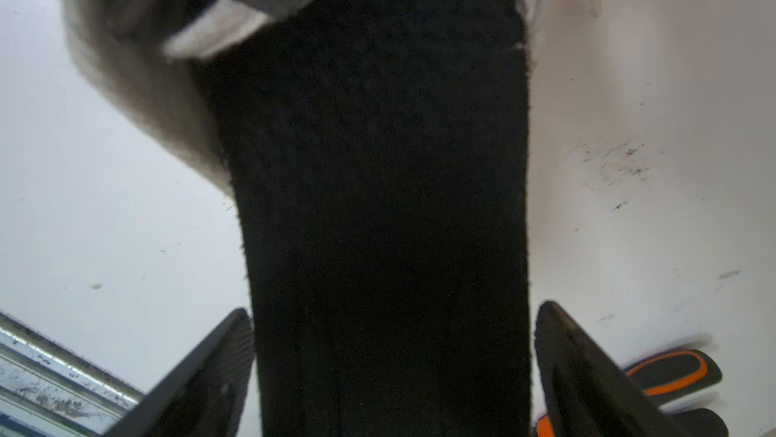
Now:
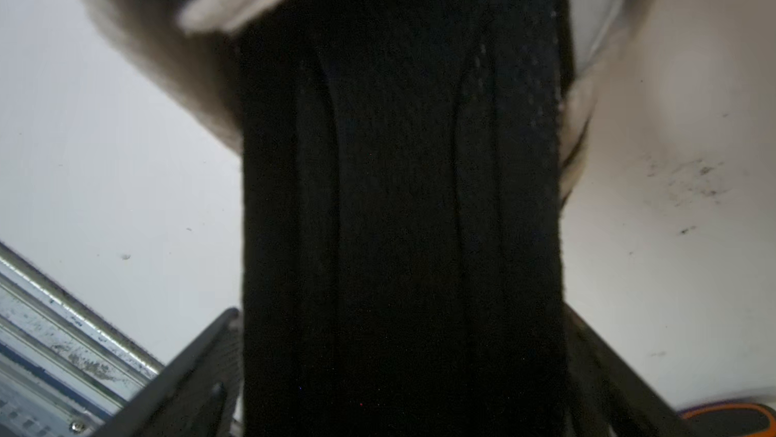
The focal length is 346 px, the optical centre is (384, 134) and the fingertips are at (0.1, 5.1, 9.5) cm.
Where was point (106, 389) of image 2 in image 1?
[79, 427]
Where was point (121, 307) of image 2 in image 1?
[93, 337]
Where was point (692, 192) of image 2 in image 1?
[621, 172]
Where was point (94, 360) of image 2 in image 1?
[66, 398]
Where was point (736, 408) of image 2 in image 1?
[673, 356]
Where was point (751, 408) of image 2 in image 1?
[685, 354]
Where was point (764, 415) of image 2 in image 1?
[696, 359]
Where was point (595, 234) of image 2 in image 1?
[546, 217]
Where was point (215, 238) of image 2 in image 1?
[191, 255]
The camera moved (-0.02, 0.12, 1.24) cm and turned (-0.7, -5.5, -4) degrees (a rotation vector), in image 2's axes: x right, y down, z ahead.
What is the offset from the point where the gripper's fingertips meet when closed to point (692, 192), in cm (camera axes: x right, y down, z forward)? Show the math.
Match in image 1: (621, 172)
Lens distortion: small
Corrected for the turn = (621, 172) rotated by (0.7, 5.5, 4) degrees = (669, 189)
Disparity in x = 669 - 692 = -23 px
Pixels from centre = 669 - 384 = 285 px
Depth = (focal length * move right - pixels from centre * move ahead) / disparity = (346 * (-0.02) - 285 * 1.24) / (-23) = (-6.92 - 353.4) / (-23) = -360.32 / (-23) = 15.7 cm
Right of the camera = (x - centre x) * depth / focal length = (692 - 384) * 15.7 / 346 = 14.0 cm
Down from the camera = (y - centre y) * depth / focal length = (192 - 134) * 15.7 / 346 = 2.6 cm
From the fingertips = (right, down, depth) - fingertips = (14.0, 2.6, 15.7) - (0.1, 5.1, 9.5) = (13.9, -2.5, 6.2) cm
Would the fingertips close on that exact spot? no
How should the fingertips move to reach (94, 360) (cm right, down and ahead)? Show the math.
Match in image 1: (66, 398)
Lens distortion: small
Corrected for the turn = (66, 398) rotated by (0.7, 5.5, 4) degrees = (109, 351)
Disparity in x = 109 - 94 = 15 px
Pixels from centre = 109 - 384 = -275 px
Depth = (focal length * move right - pixels from centre * move ahead) / disparity = (346 * (-0.02) - (-275) * 1.24) / 15 = (-6.92 - (-341)) / 15 = 334.08 / 15 = 22.3 cm
Right of the camera ≈ -18.8 cm
Down from the camera ≈ 13.6 cm
From the fingertips = (right, down, depth) - fingertips = (-18.8, 13.6, 22.3) - (0.1, 5.1, 9.5) = (-18.9, 8.5, 12.8) cm
Would the fingertips close on that exact spot? no
